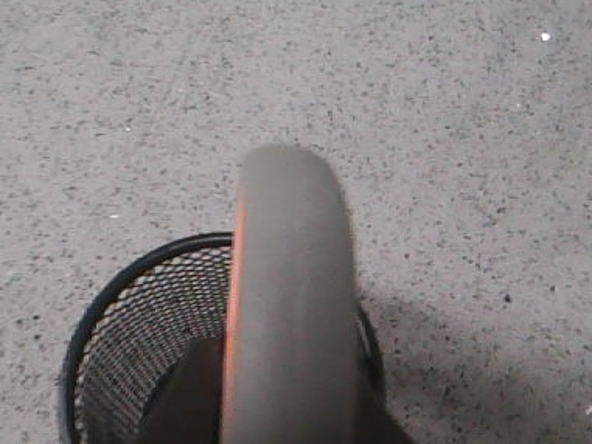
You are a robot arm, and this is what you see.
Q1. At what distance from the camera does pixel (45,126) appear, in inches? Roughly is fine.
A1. 14 inches.

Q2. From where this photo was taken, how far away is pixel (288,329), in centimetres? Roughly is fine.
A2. 7 centimetres.

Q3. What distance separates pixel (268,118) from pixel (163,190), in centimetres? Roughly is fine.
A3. 6 centimetres.

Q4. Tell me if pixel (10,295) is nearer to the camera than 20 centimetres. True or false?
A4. False.

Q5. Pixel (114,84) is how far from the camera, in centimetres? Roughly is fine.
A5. 37 centimetres.

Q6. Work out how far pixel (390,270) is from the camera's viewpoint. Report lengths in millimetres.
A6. 329 millimetres.

